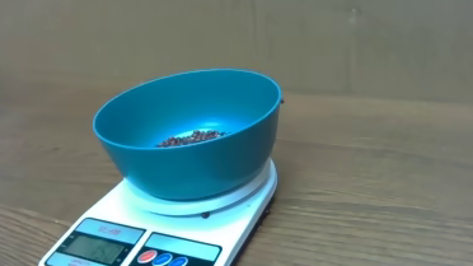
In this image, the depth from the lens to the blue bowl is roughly 449 mm.
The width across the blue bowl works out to 139 mm.
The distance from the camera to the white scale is 336 mm.
